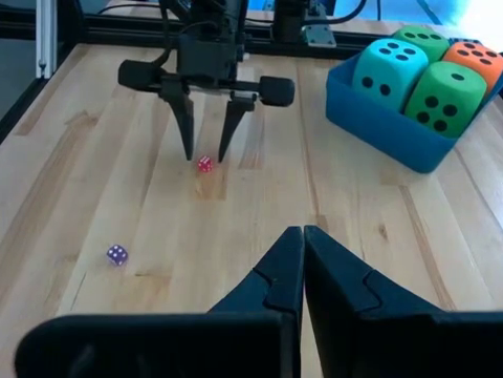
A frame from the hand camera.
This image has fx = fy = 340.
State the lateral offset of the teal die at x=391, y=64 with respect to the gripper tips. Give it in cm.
Roughly 13.9 centimeters right for the teal die at x=391, y=64.
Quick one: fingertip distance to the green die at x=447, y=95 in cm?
approx 40.0 centimeters
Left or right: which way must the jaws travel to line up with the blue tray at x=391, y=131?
Right!
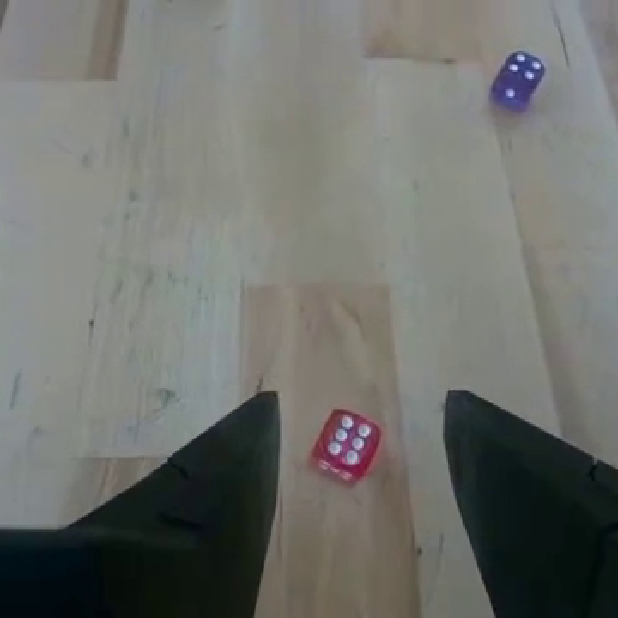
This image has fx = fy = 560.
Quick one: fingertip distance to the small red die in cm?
approx 2.8 centimeters
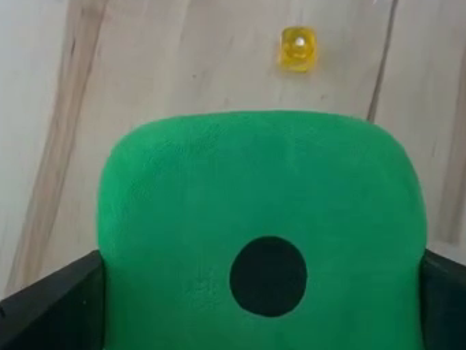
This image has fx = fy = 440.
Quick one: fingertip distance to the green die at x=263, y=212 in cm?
approx 1.8 centimeters
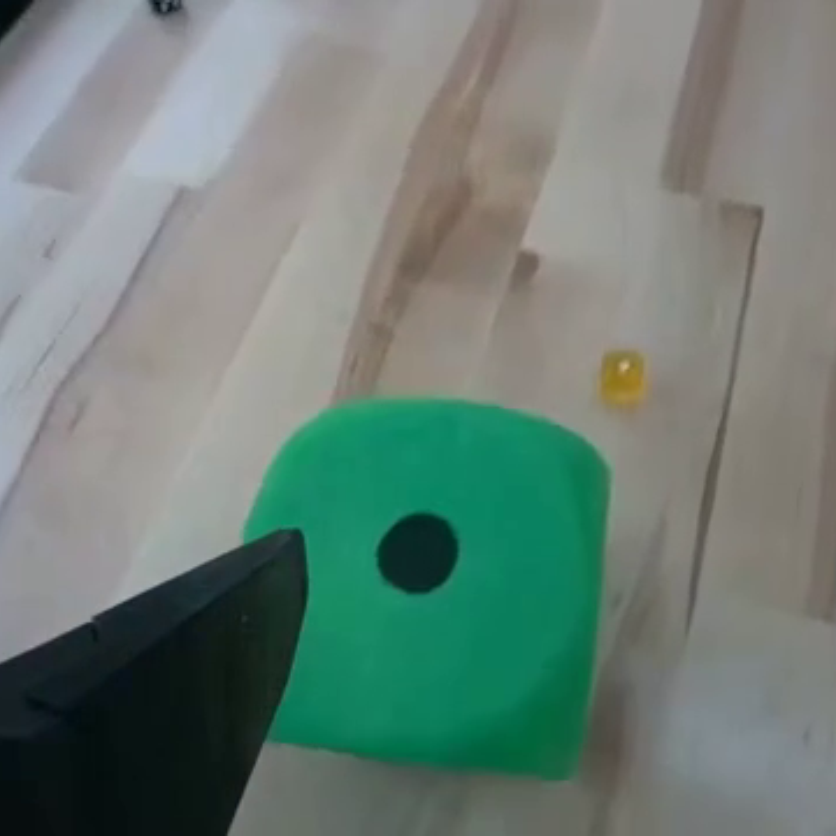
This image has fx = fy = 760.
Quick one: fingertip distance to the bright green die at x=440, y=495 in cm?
approx 5.9 centimeters
